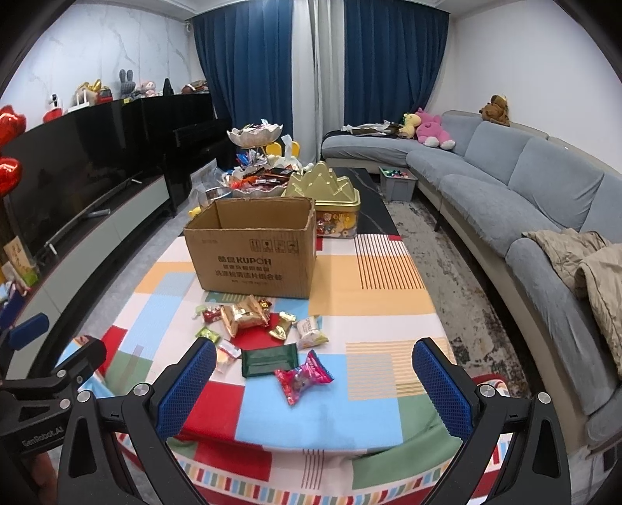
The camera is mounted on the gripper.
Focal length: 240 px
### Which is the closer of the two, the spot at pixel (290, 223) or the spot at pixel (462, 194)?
The spot at pixel (290, 223).

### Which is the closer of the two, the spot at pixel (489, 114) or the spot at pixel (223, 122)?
The spot at pixel (489, 114).

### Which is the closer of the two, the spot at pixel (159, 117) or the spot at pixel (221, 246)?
The spot at pixel (221, 246).

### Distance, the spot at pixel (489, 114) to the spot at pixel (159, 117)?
Approx. 2.85 m.

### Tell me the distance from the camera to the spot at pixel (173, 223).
Approx. 1.70 m.

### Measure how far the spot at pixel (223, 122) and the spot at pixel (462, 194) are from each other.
Approx. 2.48 m.

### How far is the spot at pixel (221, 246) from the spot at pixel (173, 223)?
Approx. 1.67 m.

